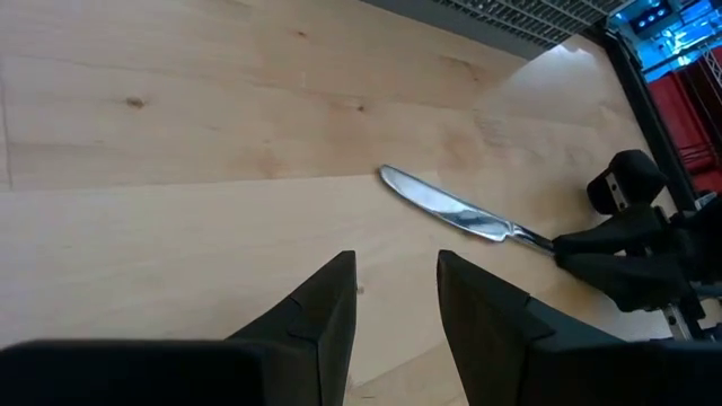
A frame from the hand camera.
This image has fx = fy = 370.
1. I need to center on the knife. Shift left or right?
right
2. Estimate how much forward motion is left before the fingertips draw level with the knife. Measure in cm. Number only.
12
